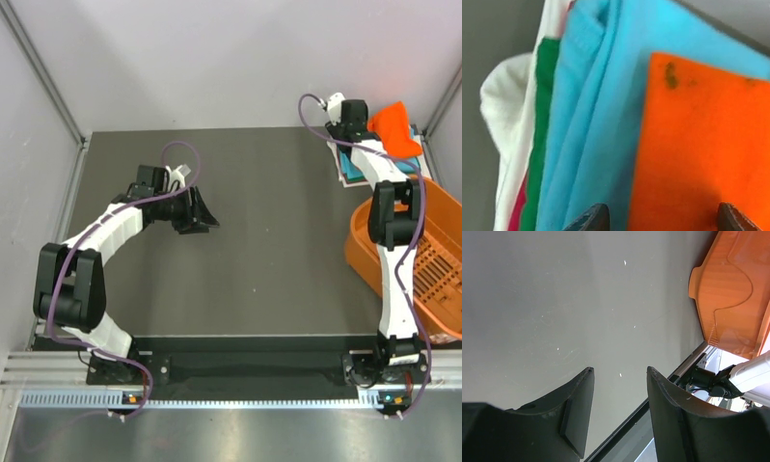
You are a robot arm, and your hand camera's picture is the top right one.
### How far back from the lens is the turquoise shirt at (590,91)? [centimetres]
The depth is 15.6 cm.

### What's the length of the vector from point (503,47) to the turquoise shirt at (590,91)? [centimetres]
Straight line: 6.1 cm.

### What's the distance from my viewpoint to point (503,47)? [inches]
Its depth is about 7.7 in.

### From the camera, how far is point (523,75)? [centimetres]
Roughly 19.0 cm.

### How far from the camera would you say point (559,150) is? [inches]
The camera is 6.2 in from point (559,150).

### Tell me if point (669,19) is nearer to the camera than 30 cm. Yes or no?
Yes.

